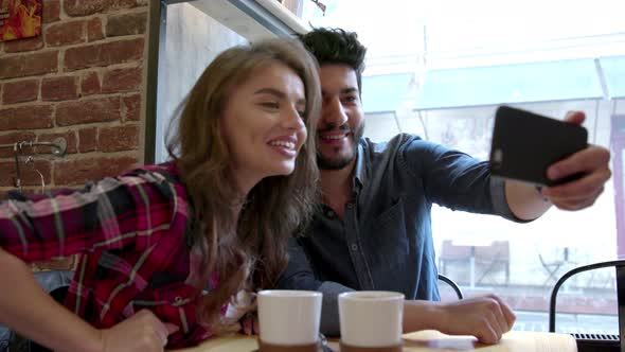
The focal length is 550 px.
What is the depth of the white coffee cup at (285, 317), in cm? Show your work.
Edges: (258, 319), (320, 319)
Real size ~ 7.5 cm
Apparent size = 320 - 258 = 62 px
Depth = focal length * real size / apparent size = 550 * 7.5 / 62 = 66.5 cm
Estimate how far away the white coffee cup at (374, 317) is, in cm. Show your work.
Edges: (339, 320), (403, 320)
Real size ~ 7.4 cm
Apparent size = 403 - 339 = 64 px
Depth = focal length * real size / apparent size = 550 * 7.4 / 64 = 63.6 cm
